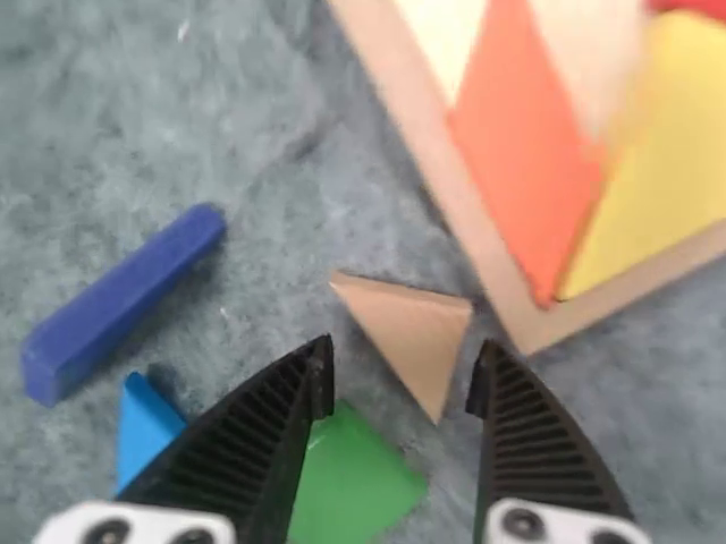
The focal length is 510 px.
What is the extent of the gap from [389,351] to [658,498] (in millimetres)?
103

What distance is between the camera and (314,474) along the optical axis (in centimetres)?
13.6

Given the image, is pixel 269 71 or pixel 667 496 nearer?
pixel 269 71

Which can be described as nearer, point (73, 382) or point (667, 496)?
point (73, 382)

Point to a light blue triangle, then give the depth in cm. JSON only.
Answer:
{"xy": [138, 425], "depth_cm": 12.4}

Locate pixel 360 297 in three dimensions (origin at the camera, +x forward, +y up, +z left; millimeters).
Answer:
(122, -8, -1)

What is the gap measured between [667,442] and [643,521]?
1.14 inches

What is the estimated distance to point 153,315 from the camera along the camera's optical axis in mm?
127

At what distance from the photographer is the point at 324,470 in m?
0.136

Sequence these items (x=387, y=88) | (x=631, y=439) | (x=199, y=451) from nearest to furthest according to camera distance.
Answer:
(x=199, y=451)
(x=387, y=88)
(x=631, y=439)

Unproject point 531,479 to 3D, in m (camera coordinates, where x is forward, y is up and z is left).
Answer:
(0.083, -0.035, -0.028)

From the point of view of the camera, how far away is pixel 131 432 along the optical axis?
0.125m

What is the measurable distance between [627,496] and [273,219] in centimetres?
13.5

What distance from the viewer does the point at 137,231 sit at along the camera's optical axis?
121 mm

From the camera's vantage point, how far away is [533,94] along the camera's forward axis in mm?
113

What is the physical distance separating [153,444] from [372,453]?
0.055m

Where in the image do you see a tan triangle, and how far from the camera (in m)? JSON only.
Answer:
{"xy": [415, 334], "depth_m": 0.125}

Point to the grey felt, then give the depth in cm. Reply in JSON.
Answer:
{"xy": [136, 125], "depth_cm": 11.4}

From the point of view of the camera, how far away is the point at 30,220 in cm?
11.9

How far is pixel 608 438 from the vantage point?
15.0 cm

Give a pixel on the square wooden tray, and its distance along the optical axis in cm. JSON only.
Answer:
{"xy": [482, 228], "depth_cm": 12.0}

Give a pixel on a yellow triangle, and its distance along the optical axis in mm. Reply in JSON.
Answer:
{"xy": [668, 170], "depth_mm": 119}
